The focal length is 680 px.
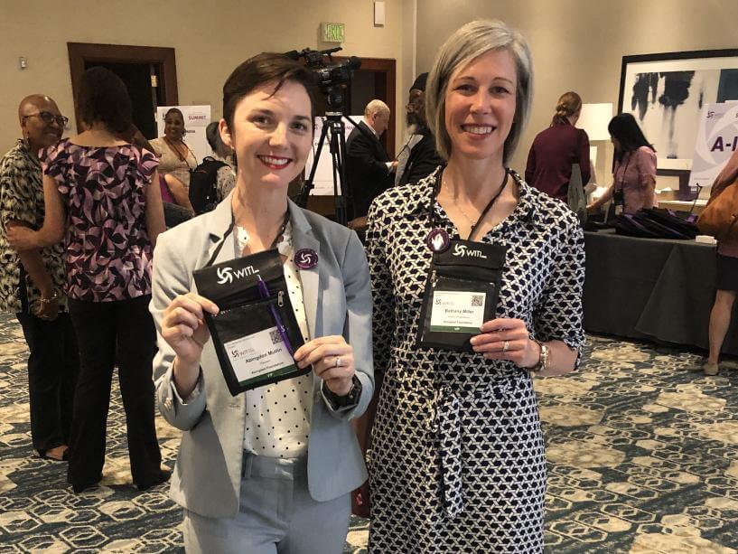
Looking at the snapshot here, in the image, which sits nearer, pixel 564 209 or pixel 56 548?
pixel 564 209

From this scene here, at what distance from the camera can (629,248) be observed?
15.5ft

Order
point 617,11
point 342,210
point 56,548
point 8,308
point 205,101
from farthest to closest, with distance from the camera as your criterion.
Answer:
point 205,101 → point 617,11 → point 342,210 → point 8,308 → point 56,548

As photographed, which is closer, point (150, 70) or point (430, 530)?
point (430, 530)

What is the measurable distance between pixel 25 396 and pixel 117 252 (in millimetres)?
1837

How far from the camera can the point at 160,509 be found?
2691 mm

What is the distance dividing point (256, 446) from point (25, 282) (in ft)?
6.99

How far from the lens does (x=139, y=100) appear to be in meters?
9.25

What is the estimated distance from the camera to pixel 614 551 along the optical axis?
7.86ft

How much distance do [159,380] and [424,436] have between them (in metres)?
0.50

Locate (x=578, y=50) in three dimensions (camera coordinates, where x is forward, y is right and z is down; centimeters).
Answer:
(725, 224, -242)

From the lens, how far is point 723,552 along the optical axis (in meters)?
2.38

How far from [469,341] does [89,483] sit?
224 cm

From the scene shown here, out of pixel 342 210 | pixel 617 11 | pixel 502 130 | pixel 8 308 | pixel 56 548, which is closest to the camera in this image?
pixel 502 130

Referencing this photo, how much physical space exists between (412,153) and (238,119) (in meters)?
1.68

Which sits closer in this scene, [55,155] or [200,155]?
[55,155]

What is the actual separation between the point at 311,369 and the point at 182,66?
7724mm

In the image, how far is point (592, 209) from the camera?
596cm

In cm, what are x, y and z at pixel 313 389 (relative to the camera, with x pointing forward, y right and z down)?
(115, -9, 19)

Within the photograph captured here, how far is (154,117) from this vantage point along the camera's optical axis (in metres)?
9.17

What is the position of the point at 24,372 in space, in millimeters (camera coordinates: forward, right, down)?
(4254, -2158, 600)

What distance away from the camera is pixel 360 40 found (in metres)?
9.20

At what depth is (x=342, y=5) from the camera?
8977mm
